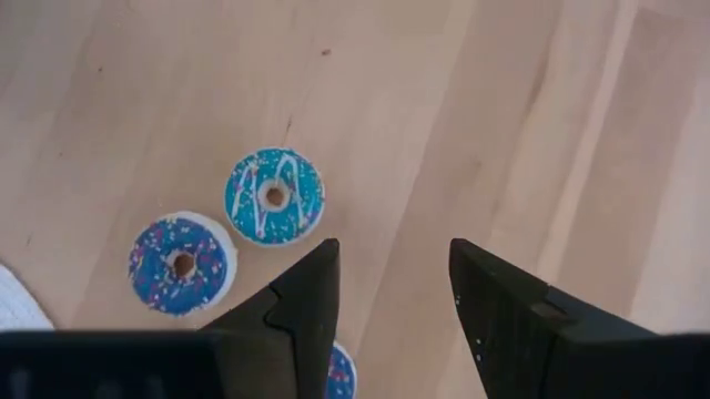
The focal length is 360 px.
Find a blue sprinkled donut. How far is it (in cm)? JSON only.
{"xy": [272, 221], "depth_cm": 17.5}
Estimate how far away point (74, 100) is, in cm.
18.2
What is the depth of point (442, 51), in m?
0.203
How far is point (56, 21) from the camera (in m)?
0.184
